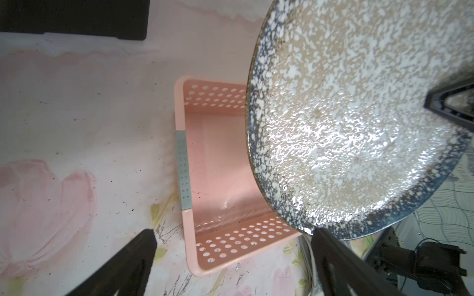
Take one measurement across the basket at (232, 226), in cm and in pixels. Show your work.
Actual size ~ 21.2 cm
Opposite edges: (180, 78), (246, 258)
Apparent size = sqrt((246 - 180)**2 + (258 - 78)**2) = 192 px
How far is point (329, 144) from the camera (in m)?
0.170
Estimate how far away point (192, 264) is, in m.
0.166
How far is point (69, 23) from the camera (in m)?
0.205
